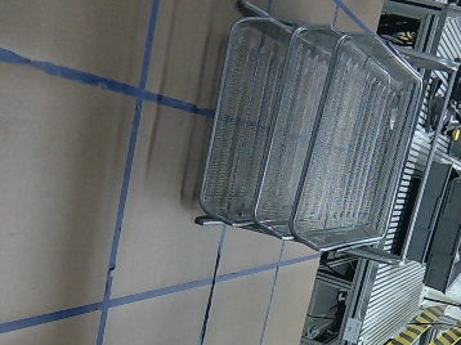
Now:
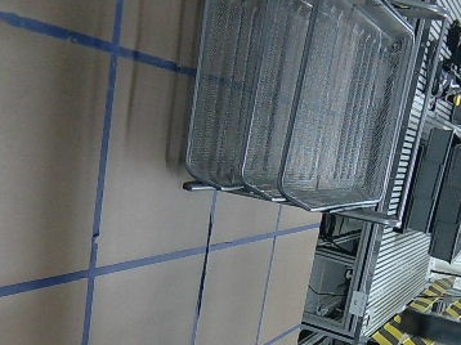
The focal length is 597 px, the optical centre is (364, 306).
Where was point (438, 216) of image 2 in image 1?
[434, 247]
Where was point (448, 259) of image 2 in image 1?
[442, 289]
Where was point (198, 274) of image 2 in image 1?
[204, 305]
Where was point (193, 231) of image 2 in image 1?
[202, 263]
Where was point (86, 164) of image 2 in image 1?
[107, 201]
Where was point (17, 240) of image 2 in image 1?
[39, 274]
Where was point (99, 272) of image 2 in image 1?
[112, 304]
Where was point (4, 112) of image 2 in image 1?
[35, 154]
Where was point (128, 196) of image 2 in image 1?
[143, 231]
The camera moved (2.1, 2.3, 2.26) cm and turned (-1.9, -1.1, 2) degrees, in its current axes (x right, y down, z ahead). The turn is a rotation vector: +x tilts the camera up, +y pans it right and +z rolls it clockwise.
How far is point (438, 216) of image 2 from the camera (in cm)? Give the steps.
Same point in image 1: (434, 247)
Lens distortion: small
With the camera's turn undone = (434, 247) rotated by (1.9, 1.1, -2) degrees = (443, 224)
Shift in y = 224 − 216 = 8 px, too small to triangulate
Depth by eye ≈ 205.7 cm
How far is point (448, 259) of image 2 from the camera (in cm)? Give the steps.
Same point in image 1: (442, 289)
Lens distortion: small
With the camera's turn undone = (442, 289) rotated by (1.9, 1.1, -2) degrees = (453, 266)
Shift in y = 266 − 259 = 7 px, too small to triangulate
Depth by eye ≈ 207.9 cm
